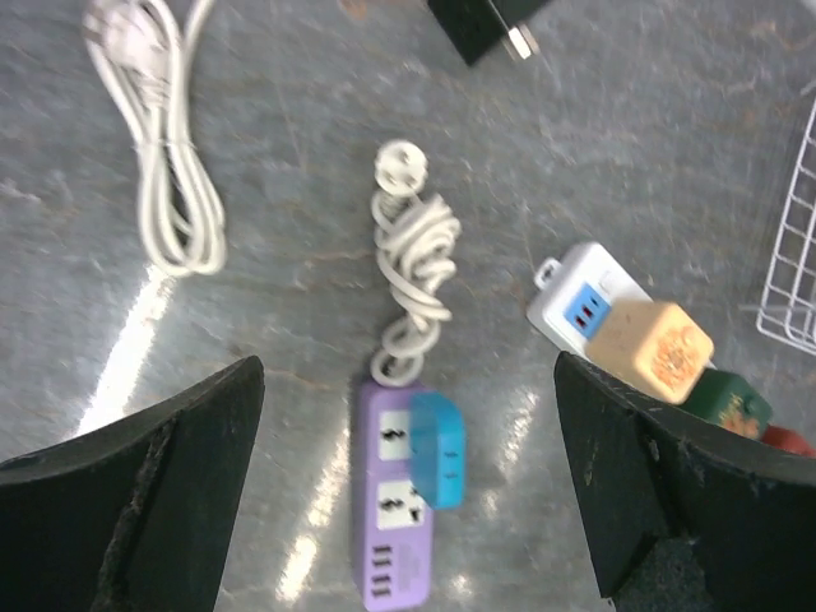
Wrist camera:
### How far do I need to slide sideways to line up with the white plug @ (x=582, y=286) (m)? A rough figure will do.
0.13 metres right

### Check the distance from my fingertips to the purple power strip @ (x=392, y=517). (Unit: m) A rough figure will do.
0.23 metres

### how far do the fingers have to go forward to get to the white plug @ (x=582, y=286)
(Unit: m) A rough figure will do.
0.18 metres

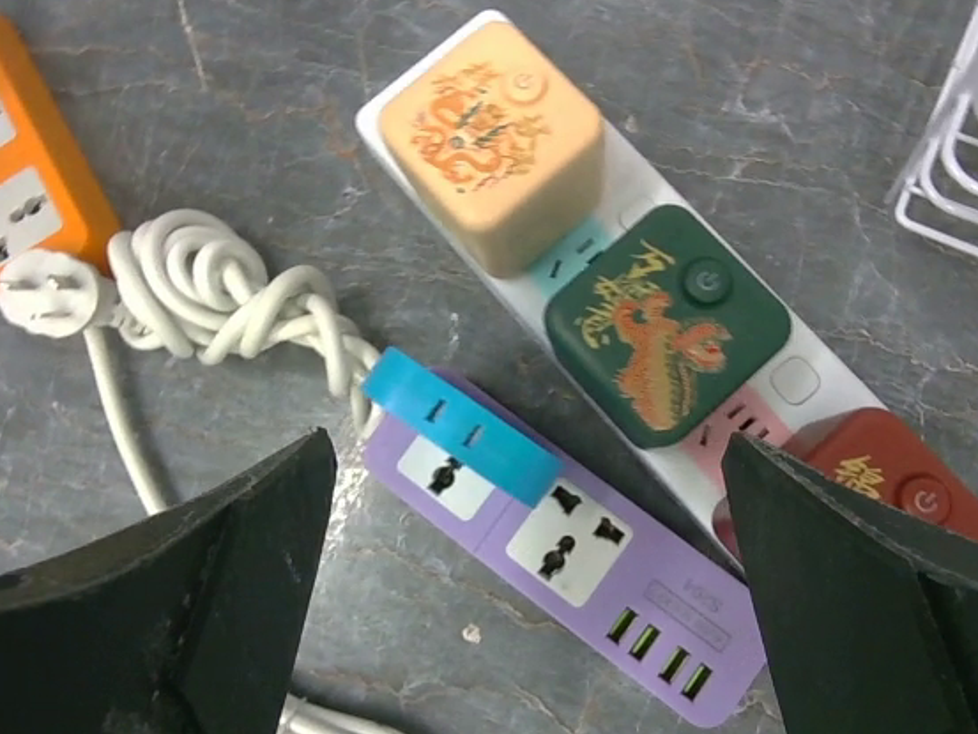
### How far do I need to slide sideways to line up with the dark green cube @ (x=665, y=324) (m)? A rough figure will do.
0.04 metres right

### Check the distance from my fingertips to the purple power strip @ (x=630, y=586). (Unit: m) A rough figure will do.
0.11 metres

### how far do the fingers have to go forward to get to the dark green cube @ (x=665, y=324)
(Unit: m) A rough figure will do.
0.05 metres

